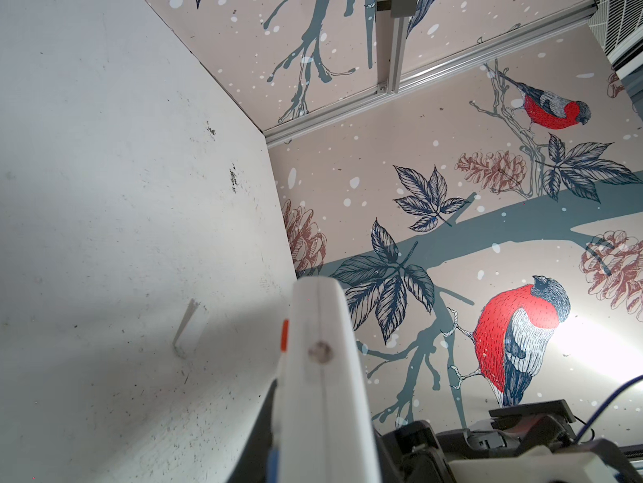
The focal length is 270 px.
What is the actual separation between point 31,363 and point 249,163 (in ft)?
1.774

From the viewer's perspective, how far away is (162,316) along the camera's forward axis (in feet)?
0.917

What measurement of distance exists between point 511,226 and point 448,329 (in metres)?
0.303

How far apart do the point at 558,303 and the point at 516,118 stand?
46.3 cm

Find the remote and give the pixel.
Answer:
(328,397)

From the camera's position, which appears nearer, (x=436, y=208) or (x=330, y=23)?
(x=330, y=23)

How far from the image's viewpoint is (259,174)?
2.300 feet

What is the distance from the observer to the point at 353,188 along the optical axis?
32.72 inches

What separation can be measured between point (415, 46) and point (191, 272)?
2.464 ft

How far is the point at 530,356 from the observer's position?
71.2cm

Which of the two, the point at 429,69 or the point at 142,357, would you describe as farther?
the point at 429,69

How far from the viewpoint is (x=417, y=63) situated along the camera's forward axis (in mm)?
771

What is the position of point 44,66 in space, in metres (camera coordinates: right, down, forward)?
(-0.238, -0.140, 0.220)

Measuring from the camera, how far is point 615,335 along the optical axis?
2.216 feet

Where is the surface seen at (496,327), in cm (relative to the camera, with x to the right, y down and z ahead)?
(45.3, 20.8, 72.8)

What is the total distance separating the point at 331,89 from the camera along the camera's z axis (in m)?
0.781

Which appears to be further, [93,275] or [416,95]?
[416,95]

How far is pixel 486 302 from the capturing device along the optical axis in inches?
28.89
